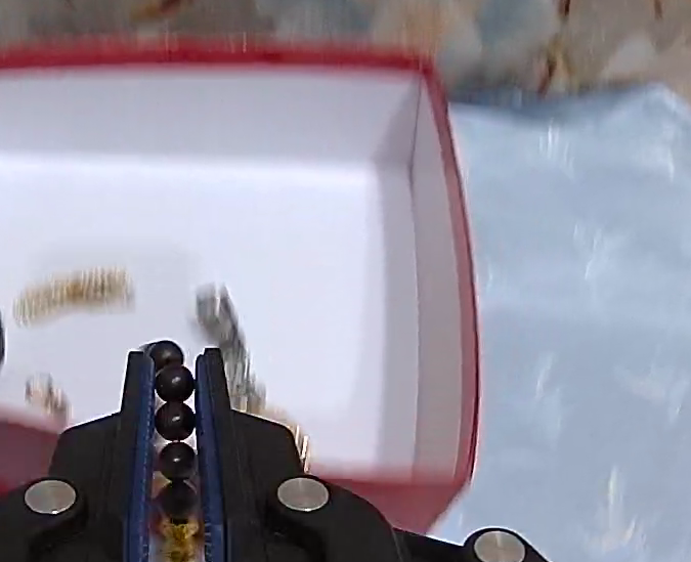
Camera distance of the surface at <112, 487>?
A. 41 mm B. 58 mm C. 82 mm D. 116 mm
C. 82 mm
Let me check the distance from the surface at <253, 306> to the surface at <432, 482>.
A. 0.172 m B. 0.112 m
A. 0.172 m
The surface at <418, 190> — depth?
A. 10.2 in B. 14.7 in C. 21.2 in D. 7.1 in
B. 14.7 in
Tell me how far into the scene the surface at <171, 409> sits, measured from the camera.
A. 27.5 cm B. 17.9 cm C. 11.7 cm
C. 11.7 cm
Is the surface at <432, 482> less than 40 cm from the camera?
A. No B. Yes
B. Yes
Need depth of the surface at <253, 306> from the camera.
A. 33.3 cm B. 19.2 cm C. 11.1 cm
A. 33.3 cm
